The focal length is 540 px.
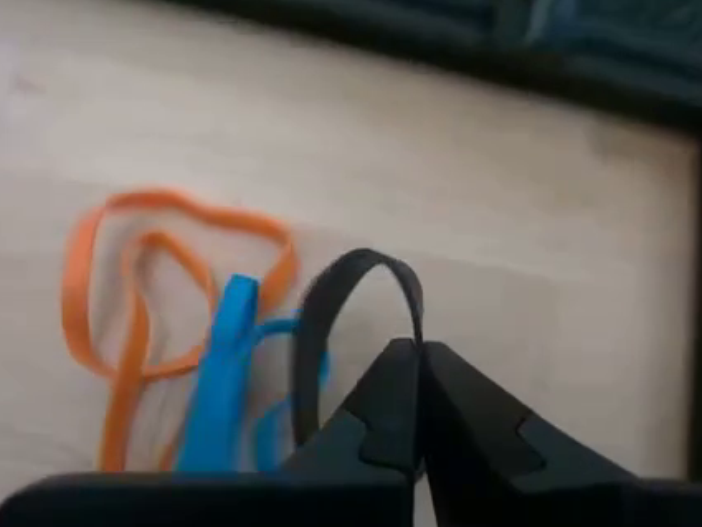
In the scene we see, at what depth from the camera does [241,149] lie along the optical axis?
167 millimetres

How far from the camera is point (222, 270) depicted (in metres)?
0.16

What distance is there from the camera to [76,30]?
170 millimetres

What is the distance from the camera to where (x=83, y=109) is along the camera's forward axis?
165 mm

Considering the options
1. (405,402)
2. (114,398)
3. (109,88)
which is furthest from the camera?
(109,88)

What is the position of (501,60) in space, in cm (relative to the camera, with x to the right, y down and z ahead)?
(4.9, -6.6, 17.2)

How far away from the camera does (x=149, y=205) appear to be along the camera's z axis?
0.524 ft

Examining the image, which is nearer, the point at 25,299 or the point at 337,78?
the point at 25,299

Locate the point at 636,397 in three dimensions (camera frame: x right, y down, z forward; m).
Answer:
(0.088, 0.041, 0.160)

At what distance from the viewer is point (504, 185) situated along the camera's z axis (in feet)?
0.57

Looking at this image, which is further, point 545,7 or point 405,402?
point 545,7

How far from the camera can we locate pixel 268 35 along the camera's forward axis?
6.95 inches

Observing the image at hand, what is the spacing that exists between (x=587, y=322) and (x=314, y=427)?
9.0 centimetres

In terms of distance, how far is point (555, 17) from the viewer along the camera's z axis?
163mm

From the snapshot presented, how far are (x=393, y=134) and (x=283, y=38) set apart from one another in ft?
0.16

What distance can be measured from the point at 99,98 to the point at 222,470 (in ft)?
0.38

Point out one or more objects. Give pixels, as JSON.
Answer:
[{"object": "black rubber band", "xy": [336, 326]}]

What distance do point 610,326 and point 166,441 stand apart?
0.448ft
